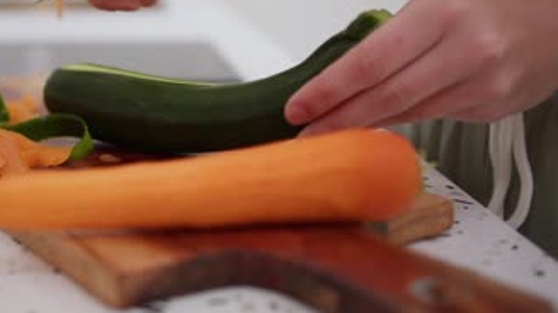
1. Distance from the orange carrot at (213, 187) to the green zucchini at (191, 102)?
11.8 centimeters
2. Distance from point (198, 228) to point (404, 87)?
11.0 centimeters
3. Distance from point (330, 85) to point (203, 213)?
8.3 centimeters
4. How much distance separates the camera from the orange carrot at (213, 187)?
57.0 centimeters
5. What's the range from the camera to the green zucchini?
68.2 centimeters
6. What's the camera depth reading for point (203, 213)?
57.0 centimeters
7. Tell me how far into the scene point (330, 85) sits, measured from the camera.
59.3 centimeters
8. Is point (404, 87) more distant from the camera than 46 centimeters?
yep
